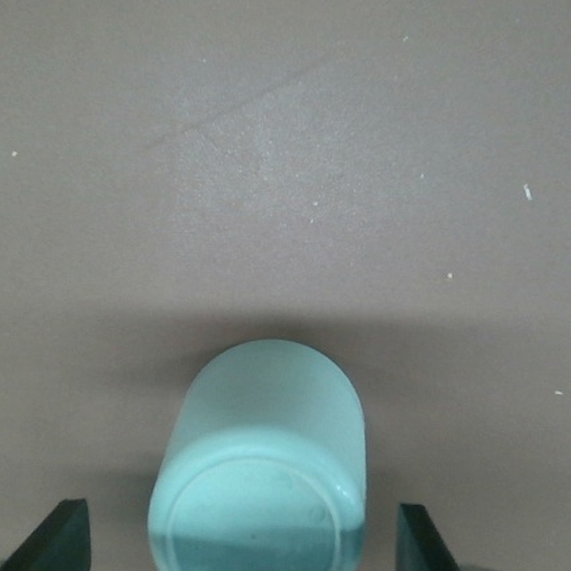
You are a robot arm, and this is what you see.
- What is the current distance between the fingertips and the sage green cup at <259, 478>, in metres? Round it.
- approximately 0.04 metres
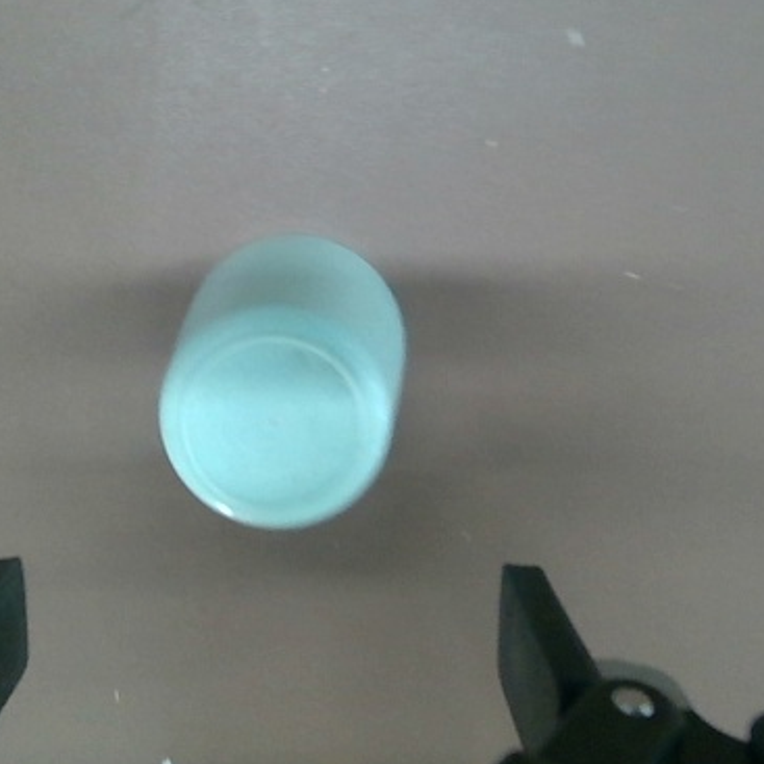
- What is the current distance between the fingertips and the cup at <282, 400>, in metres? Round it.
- approximately 0.05 metres
